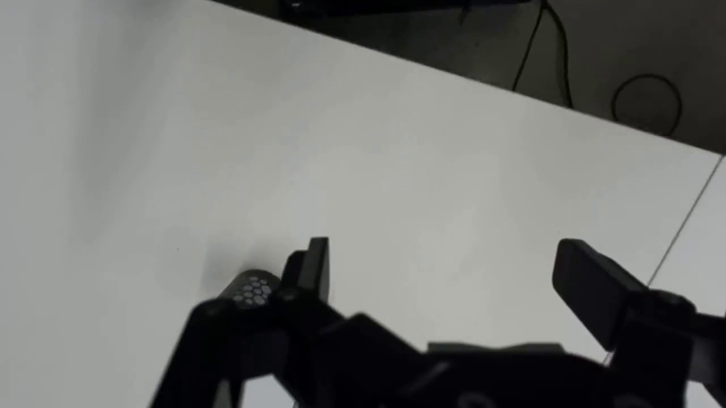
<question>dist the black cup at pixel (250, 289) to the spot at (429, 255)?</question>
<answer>8.3 inches</answer>
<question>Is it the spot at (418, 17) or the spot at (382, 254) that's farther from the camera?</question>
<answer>the spot at (418, 17)</answer>
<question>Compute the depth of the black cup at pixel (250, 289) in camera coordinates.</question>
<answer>18.9 inches</answer>
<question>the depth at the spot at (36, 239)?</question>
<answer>21.8 inches</answer>
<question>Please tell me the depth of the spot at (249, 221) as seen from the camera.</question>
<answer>19.9 inches</answer>
